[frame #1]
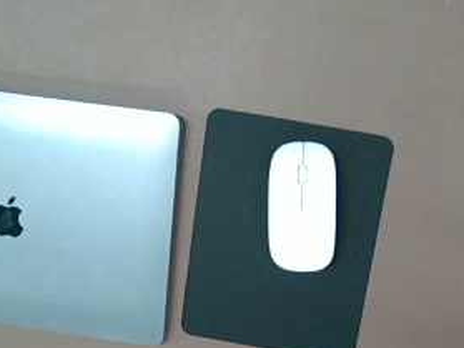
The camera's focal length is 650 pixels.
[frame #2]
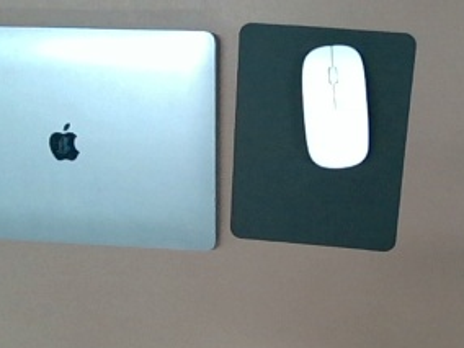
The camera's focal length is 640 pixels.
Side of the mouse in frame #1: right.
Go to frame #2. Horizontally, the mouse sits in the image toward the right.
